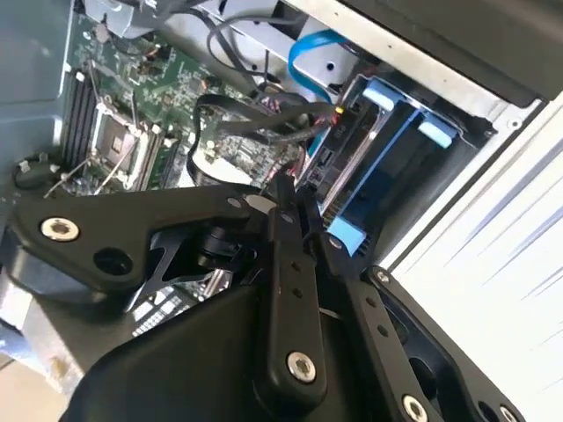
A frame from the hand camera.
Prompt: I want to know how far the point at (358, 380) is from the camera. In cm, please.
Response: 7.5 centimeters

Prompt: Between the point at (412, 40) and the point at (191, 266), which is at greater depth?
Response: the point at (412, 40)

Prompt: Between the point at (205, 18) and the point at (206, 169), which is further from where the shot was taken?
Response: the point at (206, 169)

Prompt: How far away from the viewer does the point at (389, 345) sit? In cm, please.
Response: 8.0 centimeters

